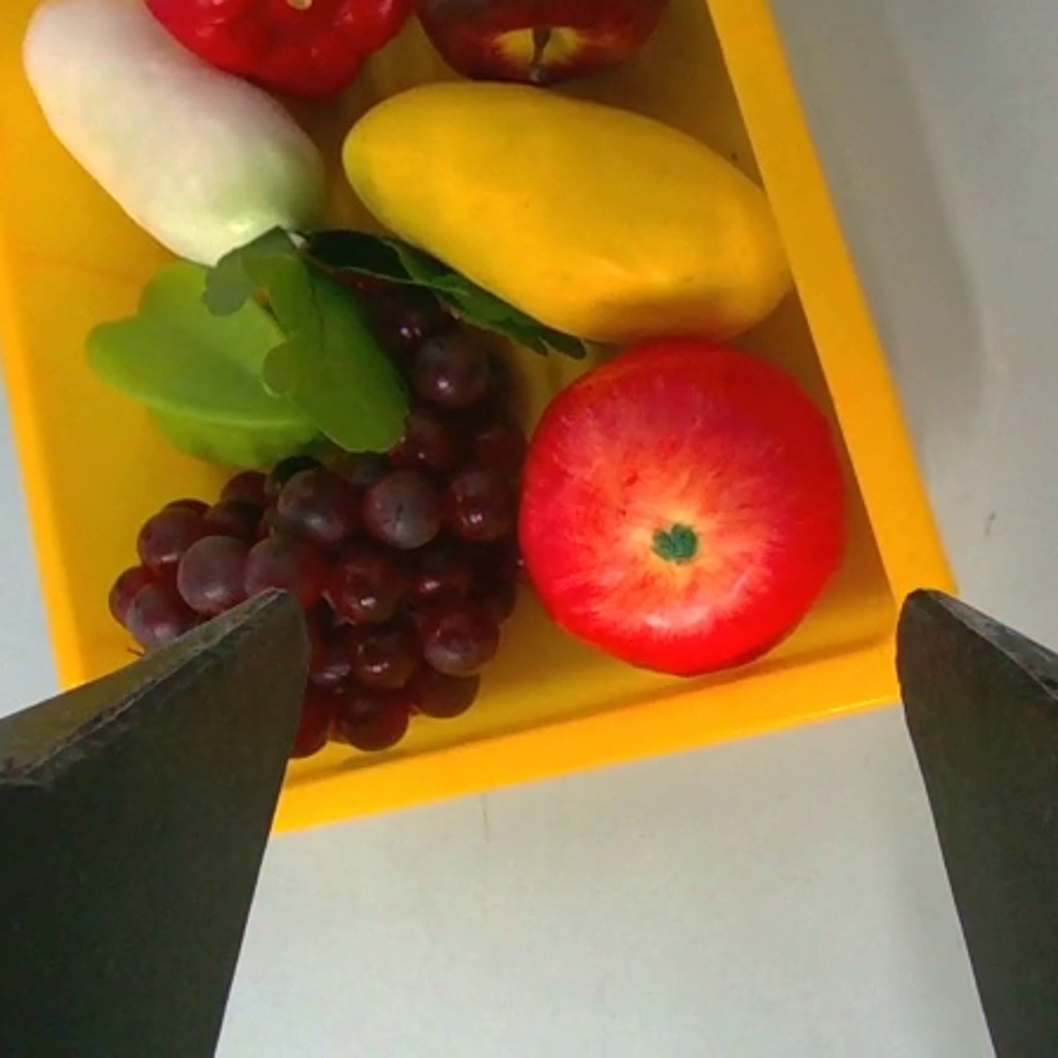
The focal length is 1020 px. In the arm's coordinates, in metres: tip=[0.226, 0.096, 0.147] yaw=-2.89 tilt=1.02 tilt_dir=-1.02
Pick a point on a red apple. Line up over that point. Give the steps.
Red apple: pixel (681, 513)
Where the gripper would land: (735, 599)
Gap right in the image ≈ -0.008 m
Gap up in the image ≈ 0.017 m
Image right, in the arm's axes = (cos(yaw), sin(yaw)) = (cos(-2.89), sin(-2.89)) = (-0.969, -0.249)
Image up, in the arm's axes = (-sin(yaw), cos(yaw)) = (0.249, -0.969)
Move = gap right × image right + gap up × image up = -0.008 × (-0.969, -0.249) + 0.017 × (0.249, -0.969) = (0.012, -0.014) m
Goal = tip + move = (0.226, 0.096) + (0.012, -0.014) = (0.238, 0.082) m
Distance to move = √(0.012² + (-0.014)²) = 0.018 m
Lined up before moving (within 0.02 m)? 0.018 < 0.02, so yes
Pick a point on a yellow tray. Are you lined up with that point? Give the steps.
Yellow tray: pixel (570, 714)
Where the gripper would land: (735, 599)
Gap right in the image ≈ -0.047 m
Gap up in the image ≈ -0.029 m
Image right, in the arm's axes = (cos(yaw), sin(yaw)) = (cos(-2.89), sin(-2.89)) = (-0.969, -0.249)
Image up, in the arm's axes = (-sin(yaw), cos(yaw)) = (0.249, -0.969)
Move = gap right × image right + gap up × image up = -0.047 × (-0.969, -0.249) + (-0.029) × (0.249, -0.969) = (0.038, 0.040) m
Goal = tip + move = (0.226, 0.096) + (0.038, 0.040) = (0.264, 0.136) m
Distance to move = √(0.038² + 0.040²) = 0.055 m
Lined up (within 0.02 m)? 0.055 ≥ 0.02, so no
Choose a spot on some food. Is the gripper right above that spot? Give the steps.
Food: pixel (556, 194)
Where the gripper would land: (735, 599)
Gap right in the image ≈ -0.044 m
Gap up in the image ≈ 0.093 m
Image right, in the arm's axes = (cos(yaw), sin(yaw)) = (cos(-2.89), sin(-2.89)) = (-0.969, -0.249)
Image up, in the arm's axes = (-sin(yaw), cos(yaw)) = (0.249, -0.969)
Move = gap right × image right + gap up × image up = -0.044 × (-0.969, -0.249) + 0.093 × (0.249, -0.969) = (0.066, -0.079) m
Goal = tip + move = (0.226, 0.096) + (0.066, -0.079) = (0.292, 0.017) m
Distance to move = √(0.066² + (-0.079)²) = 0.103 m
Lined up (within 0.02 m)? 0.103 ≥ 0.02, so no
